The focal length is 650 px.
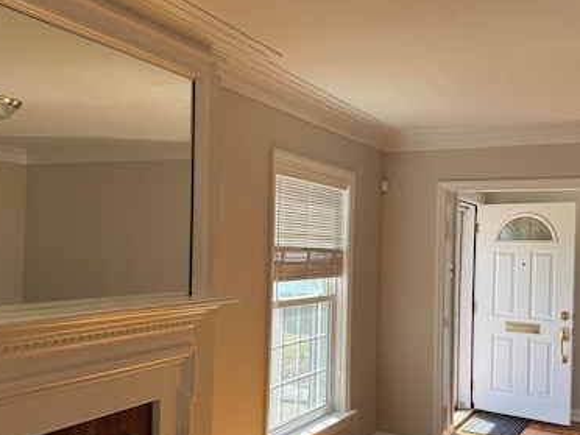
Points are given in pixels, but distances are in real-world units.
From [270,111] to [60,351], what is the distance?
1847 mm

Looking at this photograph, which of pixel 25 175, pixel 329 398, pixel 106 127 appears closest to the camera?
pixel 25 175

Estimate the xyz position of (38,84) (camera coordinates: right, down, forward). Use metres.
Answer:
(-0.78, -0.41, 2.06)

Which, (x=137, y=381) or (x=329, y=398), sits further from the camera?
(x=329, y=398)

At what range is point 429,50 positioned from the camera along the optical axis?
285 centimetres

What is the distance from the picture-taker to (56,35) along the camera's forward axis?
211 cm

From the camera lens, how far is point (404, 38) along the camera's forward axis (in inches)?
106

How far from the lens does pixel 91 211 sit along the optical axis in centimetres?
225

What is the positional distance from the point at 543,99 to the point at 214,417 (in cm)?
246

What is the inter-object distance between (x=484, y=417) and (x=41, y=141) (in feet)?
16.4

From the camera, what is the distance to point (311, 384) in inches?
163

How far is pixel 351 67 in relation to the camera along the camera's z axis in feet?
10.3

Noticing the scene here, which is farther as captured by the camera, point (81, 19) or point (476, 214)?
point (476, 214)

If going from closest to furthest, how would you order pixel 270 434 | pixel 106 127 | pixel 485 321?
pixel 106 127 → pixel 270 434 → pixel 485 321

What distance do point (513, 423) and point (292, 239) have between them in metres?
3.23

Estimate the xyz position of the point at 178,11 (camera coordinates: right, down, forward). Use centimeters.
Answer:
(-41, -75, 244)

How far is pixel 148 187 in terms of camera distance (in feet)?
8.41

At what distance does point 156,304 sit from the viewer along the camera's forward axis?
240cm

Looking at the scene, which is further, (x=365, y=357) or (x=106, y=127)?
(x=365, y=357)

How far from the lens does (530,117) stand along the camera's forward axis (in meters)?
4.19

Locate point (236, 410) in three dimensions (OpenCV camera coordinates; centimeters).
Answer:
(-27, 96, 318)

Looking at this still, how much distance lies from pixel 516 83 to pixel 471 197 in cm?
288

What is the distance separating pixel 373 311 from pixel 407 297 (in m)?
0.28
